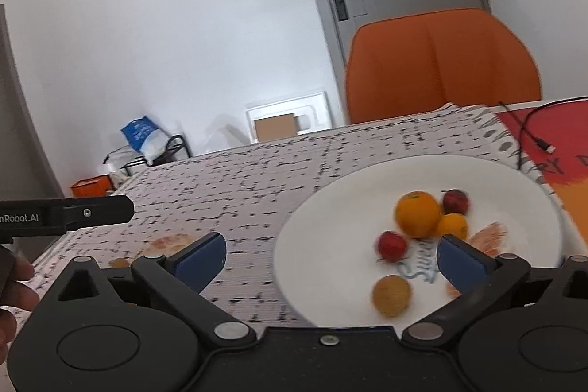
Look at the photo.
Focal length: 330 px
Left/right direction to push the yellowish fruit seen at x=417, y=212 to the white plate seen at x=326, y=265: left.
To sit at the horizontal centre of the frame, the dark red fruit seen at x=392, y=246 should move left.
